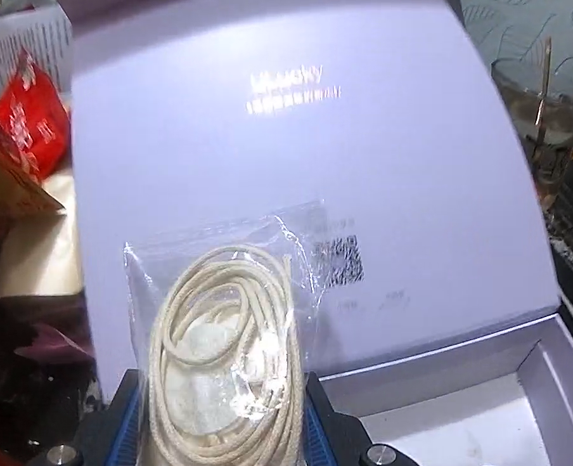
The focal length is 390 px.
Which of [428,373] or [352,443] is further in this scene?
[428,373]

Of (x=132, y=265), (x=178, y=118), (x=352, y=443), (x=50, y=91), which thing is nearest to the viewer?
(x=352, y=443)

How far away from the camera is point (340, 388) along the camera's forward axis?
0.154 meters

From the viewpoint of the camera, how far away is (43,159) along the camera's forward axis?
0.235 m

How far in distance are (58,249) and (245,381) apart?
0.558ft

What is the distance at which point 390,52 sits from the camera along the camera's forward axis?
0.180 m

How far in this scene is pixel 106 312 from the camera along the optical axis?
0.154m

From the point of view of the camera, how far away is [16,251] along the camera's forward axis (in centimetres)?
20.5

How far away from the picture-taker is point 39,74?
25.3 cm

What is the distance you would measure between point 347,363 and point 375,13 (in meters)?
0.177

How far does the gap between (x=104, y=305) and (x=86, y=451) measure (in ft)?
0.316

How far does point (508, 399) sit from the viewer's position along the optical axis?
0.180 meters

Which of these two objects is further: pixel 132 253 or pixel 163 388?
pixel 132 253

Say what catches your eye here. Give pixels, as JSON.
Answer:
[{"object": "cord bag", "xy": [225, 390]}, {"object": "open lilac box", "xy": [561, 421]}]

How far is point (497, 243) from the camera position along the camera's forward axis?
0.161 meters

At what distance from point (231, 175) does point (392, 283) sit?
8.1 cm

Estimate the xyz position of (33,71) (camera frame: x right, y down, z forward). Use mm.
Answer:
(-201, -144, 256)

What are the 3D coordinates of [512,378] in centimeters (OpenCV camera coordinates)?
(13.6, 7.8, 18.8)
